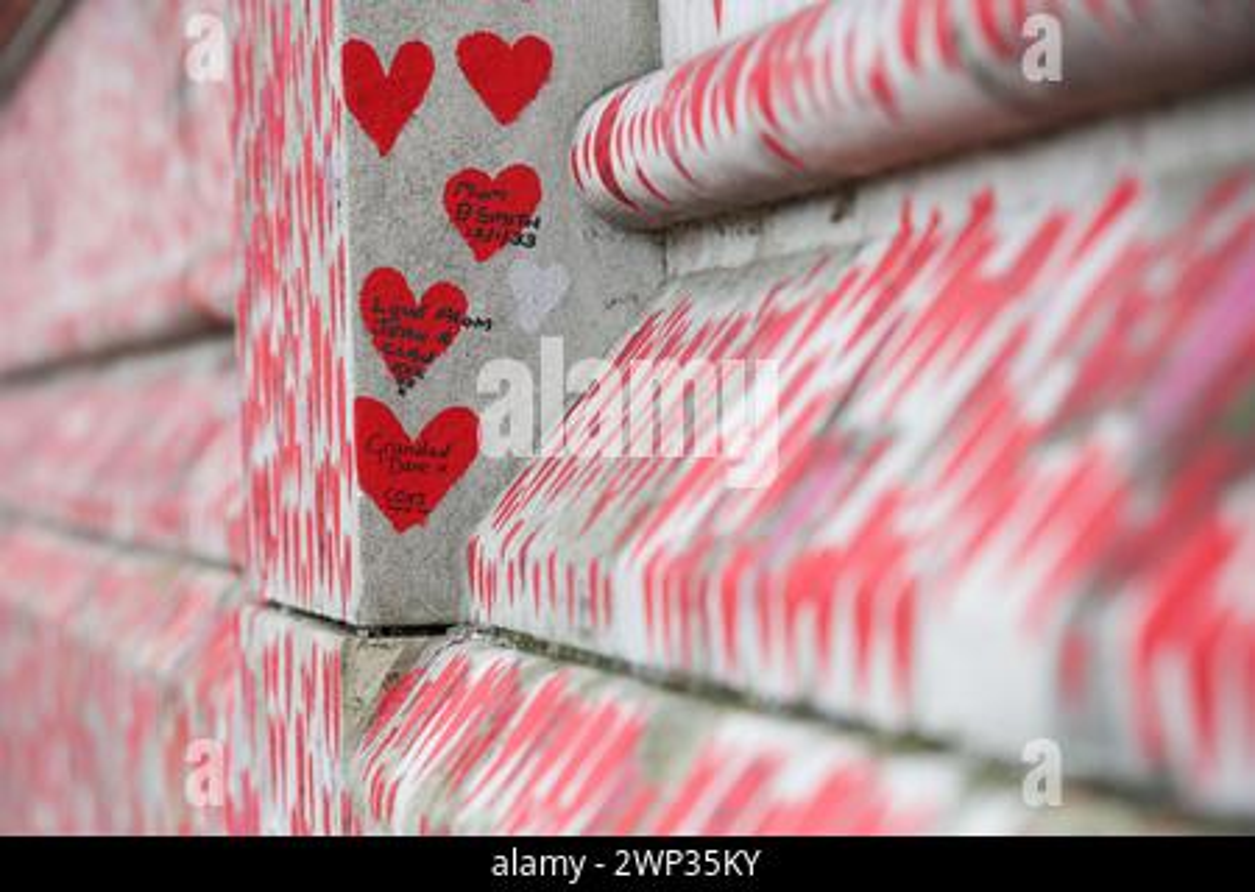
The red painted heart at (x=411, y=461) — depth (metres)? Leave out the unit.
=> 2.06
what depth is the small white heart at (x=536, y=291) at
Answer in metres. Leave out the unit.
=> 2.09
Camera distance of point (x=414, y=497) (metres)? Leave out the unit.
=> 2.07
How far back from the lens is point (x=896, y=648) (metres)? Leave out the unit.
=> 1.52
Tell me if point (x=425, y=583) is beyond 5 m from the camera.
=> no
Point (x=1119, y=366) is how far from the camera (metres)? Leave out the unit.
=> 1.48
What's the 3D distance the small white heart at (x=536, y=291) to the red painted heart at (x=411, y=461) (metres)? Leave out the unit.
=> 0.13
